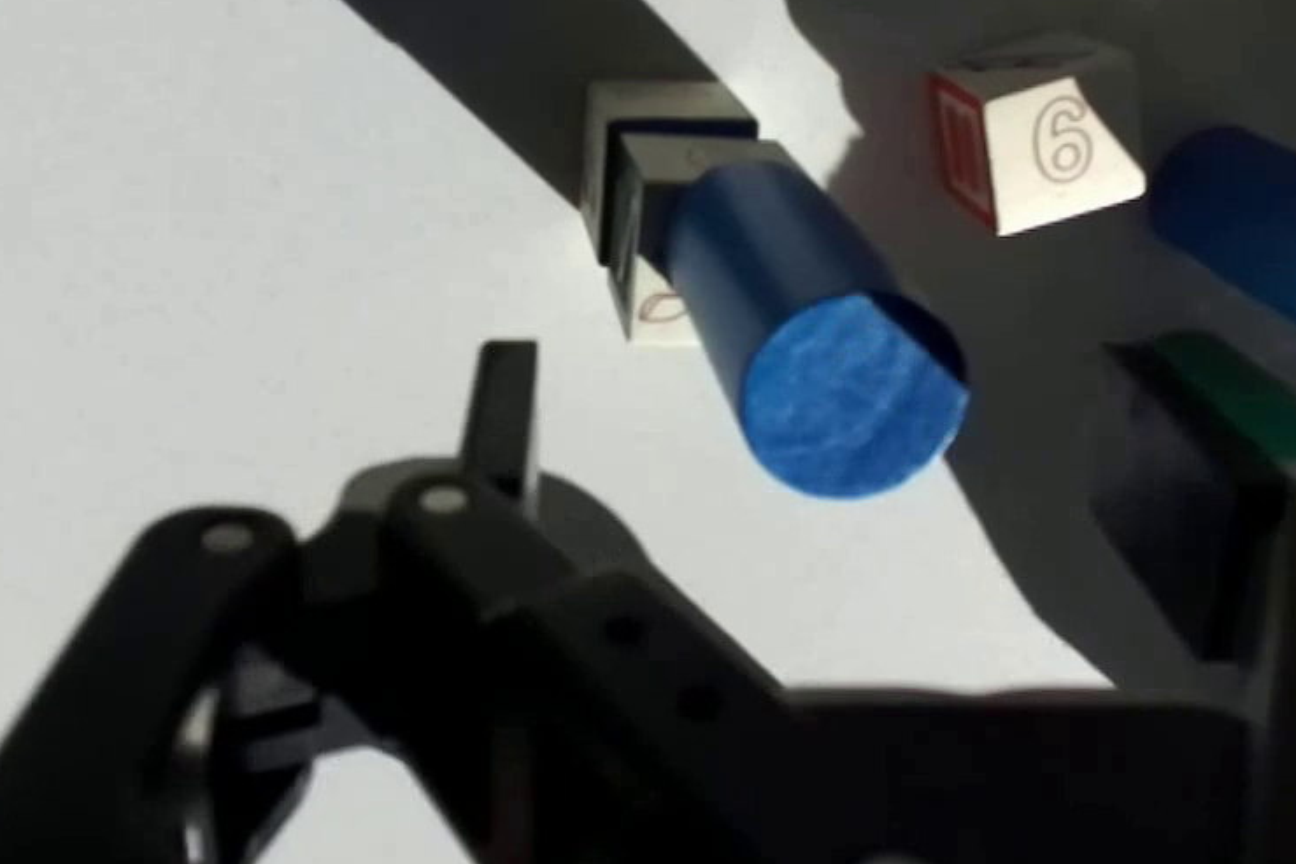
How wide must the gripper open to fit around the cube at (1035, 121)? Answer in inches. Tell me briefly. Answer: Approximately 1.5 in.
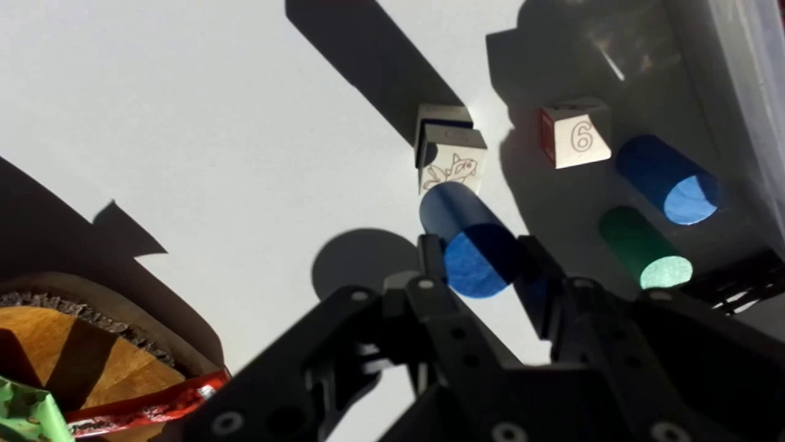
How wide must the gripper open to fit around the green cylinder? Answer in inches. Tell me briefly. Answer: Approximately 1.1 in.
